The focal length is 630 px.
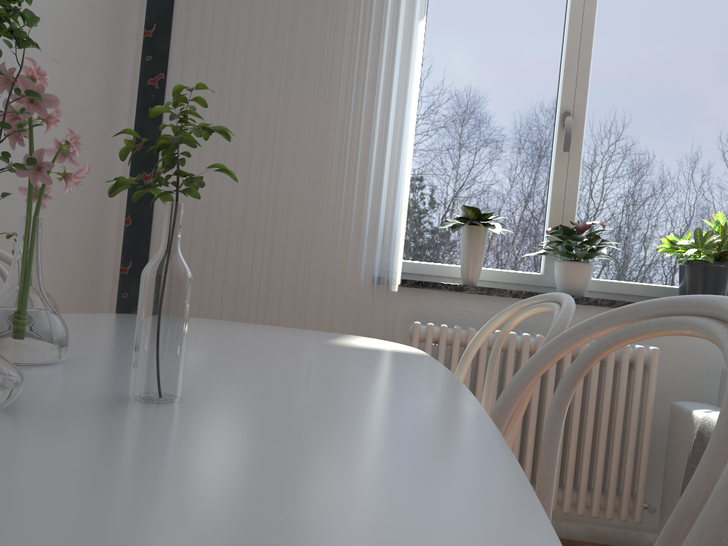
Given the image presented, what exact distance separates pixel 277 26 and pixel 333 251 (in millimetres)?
918

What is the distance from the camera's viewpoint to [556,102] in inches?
107

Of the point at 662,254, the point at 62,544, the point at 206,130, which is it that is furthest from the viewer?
the point at 662,254

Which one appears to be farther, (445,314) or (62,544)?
(445,314)

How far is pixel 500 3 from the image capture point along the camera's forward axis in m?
2.75

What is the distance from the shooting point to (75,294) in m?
2.38

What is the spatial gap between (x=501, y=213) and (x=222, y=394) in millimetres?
2254

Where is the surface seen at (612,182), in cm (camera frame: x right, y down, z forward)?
(106, -43, 269)

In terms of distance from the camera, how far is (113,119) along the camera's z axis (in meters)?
2.53

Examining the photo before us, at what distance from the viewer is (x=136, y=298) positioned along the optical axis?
8.72ft

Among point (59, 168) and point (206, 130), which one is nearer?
point (206, 130)

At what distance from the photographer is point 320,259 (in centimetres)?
249

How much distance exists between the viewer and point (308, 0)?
2487mm

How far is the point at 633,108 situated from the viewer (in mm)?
2682

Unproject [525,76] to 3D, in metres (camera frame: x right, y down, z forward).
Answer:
(0.70, -0.90, 2.73)

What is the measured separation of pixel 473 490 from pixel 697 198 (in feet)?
8.70

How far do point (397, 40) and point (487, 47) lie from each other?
0.49m

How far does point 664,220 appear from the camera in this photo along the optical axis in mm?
2664

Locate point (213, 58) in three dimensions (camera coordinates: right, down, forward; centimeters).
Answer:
(-60, -91, 253)

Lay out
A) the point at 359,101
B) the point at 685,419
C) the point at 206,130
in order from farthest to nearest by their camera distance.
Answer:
1. the point at 359,101
2. the point at 685,419
3. the point at 206,130

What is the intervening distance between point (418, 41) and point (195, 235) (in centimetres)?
116

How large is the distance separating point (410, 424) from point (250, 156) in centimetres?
208

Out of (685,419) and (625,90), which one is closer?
(685,419)
